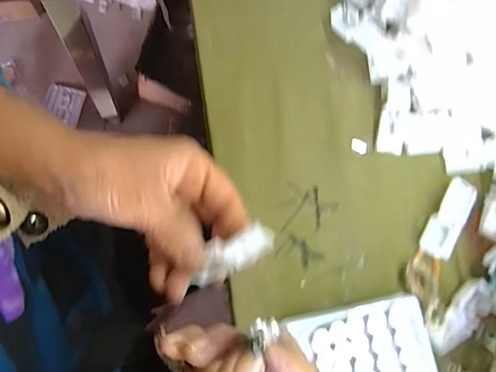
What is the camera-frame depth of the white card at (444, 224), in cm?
32.1
